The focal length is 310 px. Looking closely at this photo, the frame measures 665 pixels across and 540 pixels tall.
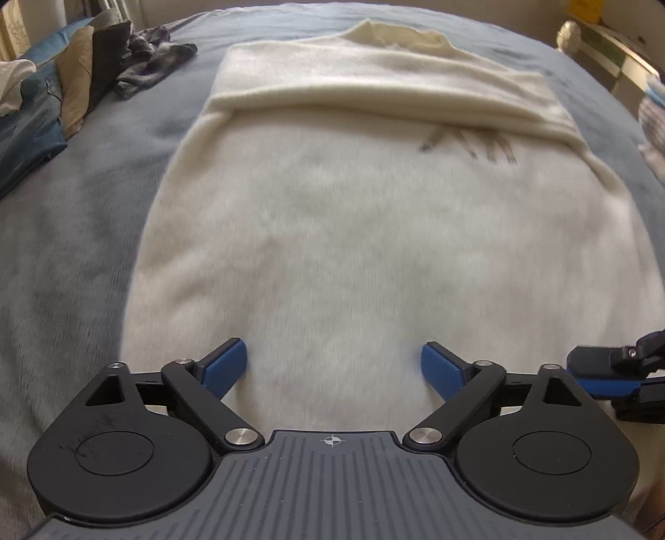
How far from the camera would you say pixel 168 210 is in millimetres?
189

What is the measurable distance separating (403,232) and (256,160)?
0.120 meters

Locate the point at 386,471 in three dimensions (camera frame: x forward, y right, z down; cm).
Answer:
(5.3, 1.0, 3.9)

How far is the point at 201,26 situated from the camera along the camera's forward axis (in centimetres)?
49.9

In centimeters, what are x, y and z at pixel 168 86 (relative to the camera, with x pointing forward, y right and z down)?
(32.4, -22.6, -25.7)

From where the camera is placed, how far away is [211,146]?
0.734 ft

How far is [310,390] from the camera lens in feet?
0.481

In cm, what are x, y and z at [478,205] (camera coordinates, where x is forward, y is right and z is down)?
(20.5, 10.4, -5.0)

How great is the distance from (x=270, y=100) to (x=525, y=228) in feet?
0.775

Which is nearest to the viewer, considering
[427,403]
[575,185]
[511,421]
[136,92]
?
[511,421]

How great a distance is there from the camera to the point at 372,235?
0.619 ft

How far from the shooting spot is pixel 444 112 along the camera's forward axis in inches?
9.84

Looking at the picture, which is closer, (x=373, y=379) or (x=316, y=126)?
(x=373, y=379)

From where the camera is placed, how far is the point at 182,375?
8.6 centimetres

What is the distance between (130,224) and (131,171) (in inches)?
2.71

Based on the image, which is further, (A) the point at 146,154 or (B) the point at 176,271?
(A) the point at 146,154

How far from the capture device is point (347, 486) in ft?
0.161

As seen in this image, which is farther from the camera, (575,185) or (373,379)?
(575,185)

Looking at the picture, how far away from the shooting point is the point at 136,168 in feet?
0.747

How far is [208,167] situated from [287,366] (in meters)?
0.159

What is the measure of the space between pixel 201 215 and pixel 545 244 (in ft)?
0.805

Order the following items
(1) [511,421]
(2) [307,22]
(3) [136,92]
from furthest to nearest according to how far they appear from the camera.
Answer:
(2) [307,22]
(3) [136,92]
(1) [511,421]

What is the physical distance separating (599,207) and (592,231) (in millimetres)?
47
